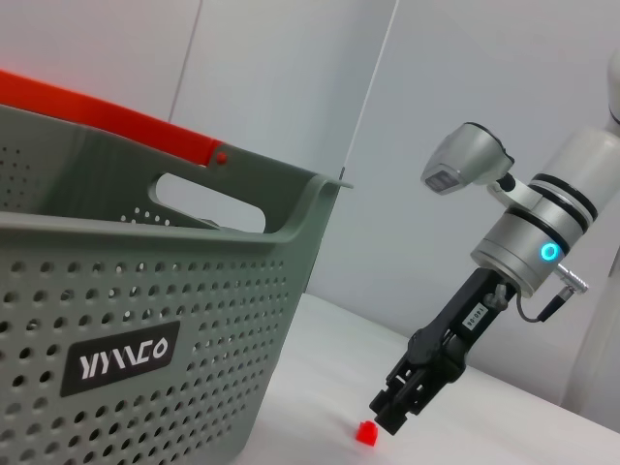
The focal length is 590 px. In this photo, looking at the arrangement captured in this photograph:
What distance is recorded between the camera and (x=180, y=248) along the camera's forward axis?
24.3 cm

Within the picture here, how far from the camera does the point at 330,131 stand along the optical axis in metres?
0.841

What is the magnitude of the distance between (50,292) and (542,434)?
1.904 ft

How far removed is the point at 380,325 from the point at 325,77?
14.33 inches

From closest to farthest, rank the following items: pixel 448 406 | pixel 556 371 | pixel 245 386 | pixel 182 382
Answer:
1. pixel 182 382
2. pixel 245 386
3. pixel 448 406
4. pixel 556 371

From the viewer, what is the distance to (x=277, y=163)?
416 mm

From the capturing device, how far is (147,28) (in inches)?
20.09

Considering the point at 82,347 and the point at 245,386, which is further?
the point at 245,386

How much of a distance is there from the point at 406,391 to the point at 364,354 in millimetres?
267

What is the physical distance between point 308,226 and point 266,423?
19.5 cm

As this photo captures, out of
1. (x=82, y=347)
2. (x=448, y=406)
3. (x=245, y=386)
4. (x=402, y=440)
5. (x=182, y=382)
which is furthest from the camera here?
(x=448, y=406)

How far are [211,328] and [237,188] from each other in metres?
0.169

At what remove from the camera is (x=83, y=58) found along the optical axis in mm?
468

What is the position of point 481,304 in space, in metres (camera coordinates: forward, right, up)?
(0.433, 0.130, -0.050)

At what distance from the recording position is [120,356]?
0.236 m

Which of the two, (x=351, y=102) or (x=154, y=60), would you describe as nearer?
(x=154, y=60)

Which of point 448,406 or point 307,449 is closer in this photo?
point 307,449

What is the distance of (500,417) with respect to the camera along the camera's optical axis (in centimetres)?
64.5

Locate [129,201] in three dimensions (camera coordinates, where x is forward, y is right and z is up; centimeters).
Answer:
(47.6, -14.0, 2.8)

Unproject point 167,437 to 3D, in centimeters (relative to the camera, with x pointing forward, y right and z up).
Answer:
(28.5, -6.6, -9.7)

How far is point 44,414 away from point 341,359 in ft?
1.538

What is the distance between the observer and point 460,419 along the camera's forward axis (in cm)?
59.6

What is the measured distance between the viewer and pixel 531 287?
426 millimetres
